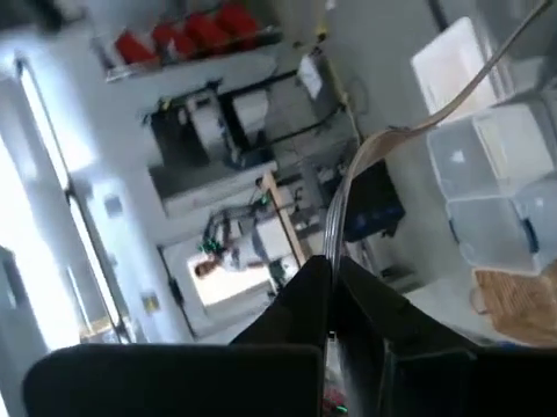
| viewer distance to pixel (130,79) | 376cm |
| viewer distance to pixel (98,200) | 388cm |
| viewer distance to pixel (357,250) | 283cm |
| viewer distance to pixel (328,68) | 305cm |
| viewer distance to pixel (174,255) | 394cm |
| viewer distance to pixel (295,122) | 372cm |
